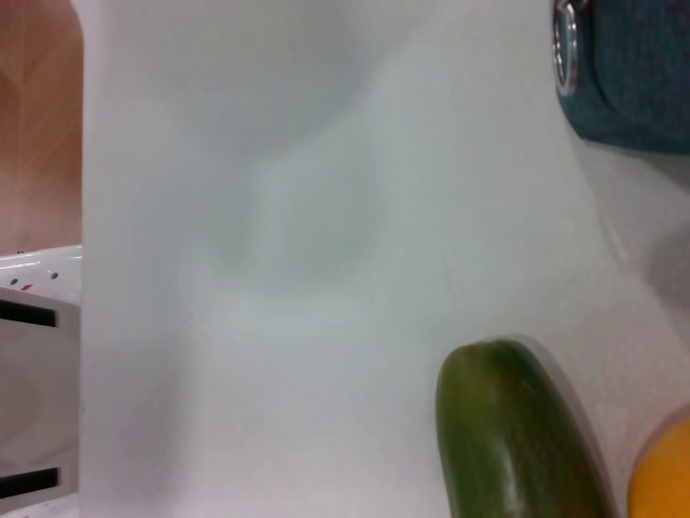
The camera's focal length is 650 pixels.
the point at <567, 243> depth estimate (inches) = 9.5
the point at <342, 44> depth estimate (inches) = 10.6
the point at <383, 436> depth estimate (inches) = 9.8
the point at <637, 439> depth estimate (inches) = 8.9
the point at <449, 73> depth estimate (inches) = 10.0
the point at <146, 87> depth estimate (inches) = 11.2
